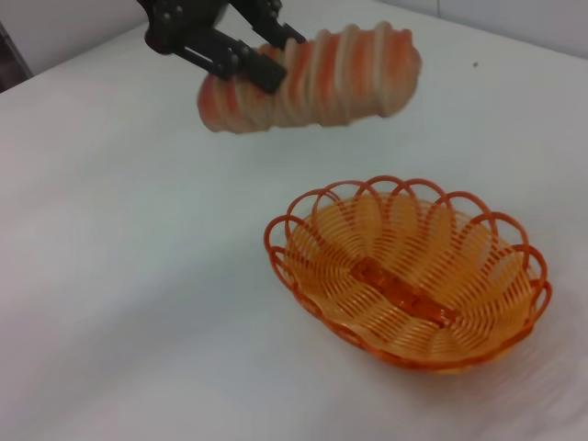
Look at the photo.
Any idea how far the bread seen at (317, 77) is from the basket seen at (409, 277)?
about 14.8 cm
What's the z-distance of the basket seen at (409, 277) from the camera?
about 36.3 cm
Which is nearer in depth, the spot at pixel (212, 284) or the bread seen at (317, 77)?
the bread seen at (317, 77)
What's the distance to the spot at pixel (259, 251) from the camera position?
about 43.1 cm
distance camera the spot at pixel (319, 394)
about 32.7 cm
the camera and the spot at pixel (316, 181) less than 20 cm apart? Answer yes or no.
no
